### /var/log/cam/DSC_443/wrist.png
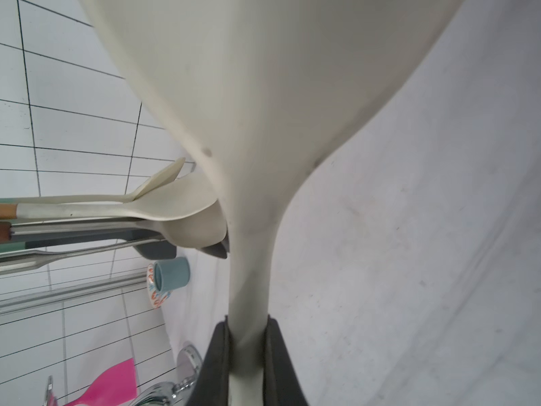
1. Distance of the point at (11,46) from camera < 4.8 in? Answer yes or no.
No
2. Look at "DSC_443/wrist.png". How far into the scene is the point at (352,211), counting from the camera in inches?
Approximately 10.6 in.
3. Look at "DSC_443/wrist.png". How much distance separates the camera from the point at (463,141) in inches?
Roughly 8.0 in.
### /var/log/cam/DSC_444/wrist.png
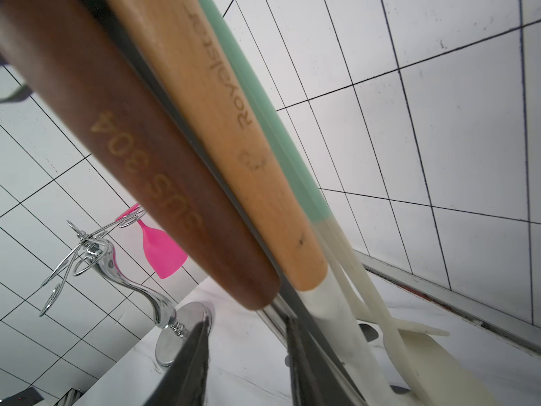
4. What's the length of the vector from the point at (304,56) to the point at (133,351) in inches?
Estimated: 28.9 in.
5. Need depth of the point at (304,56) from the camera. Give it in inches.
Looks like 11.6 in.
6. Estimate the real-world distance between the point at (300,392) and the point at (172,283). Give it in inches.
I get 27.8 in.
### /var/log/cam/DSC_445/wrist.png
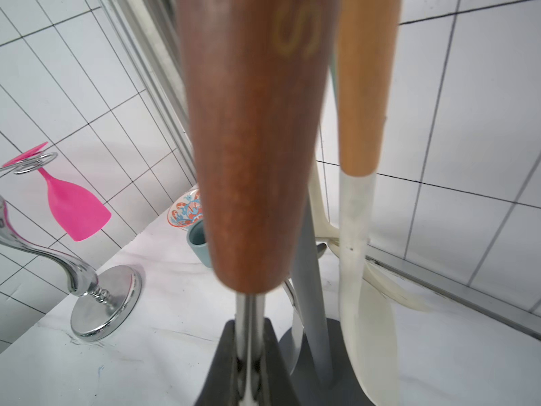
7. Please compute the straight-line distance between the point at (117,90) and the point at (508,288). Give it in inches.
Around 30.6 in.
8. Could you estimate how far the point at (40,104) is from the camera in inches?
About 16.5 in.
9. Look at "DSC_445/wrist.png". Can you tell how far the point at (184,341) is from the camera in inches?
The point at (184,341) sits about 14.3 in away.
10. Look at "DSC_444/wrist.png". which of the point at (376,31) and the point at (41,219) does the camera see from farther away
The point at (41,219) lies farther out.
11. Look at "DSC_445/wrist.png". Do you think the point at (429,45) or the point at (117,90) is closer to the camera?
The nearer one is the point at (429,45).
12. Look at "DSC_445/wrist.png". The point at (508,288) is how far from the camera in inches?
Roughly 12.1 in.
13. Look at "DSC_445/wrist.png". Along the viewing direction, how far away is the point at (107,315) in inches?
Close to 16.1 in.
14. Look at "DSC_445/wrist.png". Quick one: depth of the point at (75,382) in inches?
It's 13.9 in away.
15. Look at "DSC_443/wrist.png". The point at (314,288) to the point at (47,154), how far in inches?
The distance is about 20.2 in.
